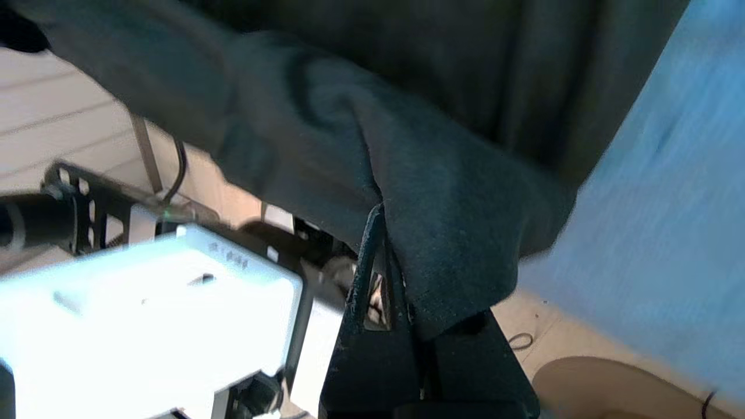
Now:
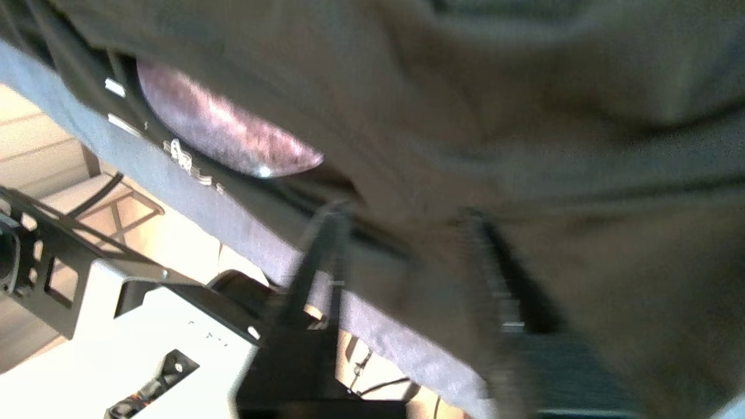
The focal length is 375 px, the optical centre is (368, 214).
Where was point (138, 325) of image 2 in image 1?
[167, 248]
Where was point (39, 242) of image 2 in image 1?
[92, 202]
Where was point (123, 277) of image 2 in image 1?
[157, 218]
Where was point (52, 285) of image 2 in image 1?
[107, 241]
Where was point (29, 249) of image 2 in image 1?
[85, 211]
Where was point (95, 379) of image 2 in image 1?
[126, 281]
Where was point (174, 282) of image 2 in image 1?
[201, 222]
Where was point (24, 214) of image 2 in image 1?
[80, 180]
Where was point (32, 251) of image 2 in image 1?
[88, 212]
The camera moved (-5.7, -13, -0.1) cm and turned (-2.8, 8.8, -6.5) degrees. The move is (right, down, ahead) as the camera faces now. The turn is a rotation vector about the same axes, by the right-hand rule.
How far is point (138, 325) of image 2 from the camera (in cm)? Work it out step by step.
Same point in image 1: (167, 248)
Lens distortion: small
Corrected for the turn = (167, 248) rotated by (2.8, -8.8, 6.5) degrees = (84, 203)
Shift in y = 203 - 325 = -122 px
Pixels from centre = 203 - 214 = -11 px
Depth = (focal length · move down - pixels from centre · move ahead) / shift = (375 · (-13) - (-11) · (-0.1)) / (-122) = (-4875 - 1.1) / (-122) = -4876.1 / (-122) = 40.0 cm
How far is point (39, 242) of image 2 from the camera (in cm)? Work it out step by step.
Same point in image 1: (92, 202)
Lens distortion: small
Corrected for the turn = (92, 202) rotated by (2.8, -8.8, 6.5) degrees = (-6, 141)
Shift in y = 141 - 242 = -101 px
Pixels from centre = 141 - 214 = -73 px
Depth = (focal length · move down - pixels from centre · move ahead) / shift = (375 · (-13) - (-73) · (-0.1)) / (-101) = (-4875 - 7.3) / (-101) = -4882.3 / (-101) = 48.3 cm
